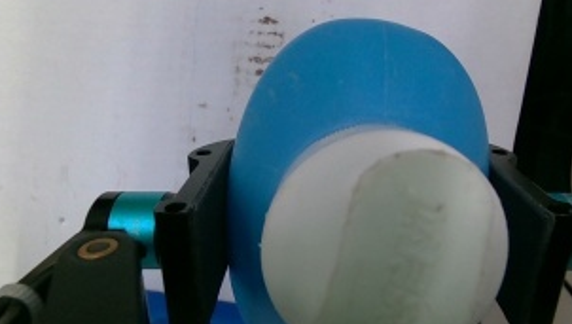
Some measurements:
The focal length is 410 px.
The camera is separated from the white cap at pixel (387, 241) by 6.1 cm.
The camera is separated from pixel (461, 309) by 6.2 cm.
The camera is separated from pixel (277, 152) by 8.7 cm.
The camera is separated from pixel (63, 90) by 38.2 cm.
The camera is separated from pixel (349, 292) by 6.2 cm.
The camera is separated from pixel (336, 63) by 8.8 cm.
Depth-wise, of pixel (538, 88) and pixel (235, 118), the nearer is pixel (235, 118).
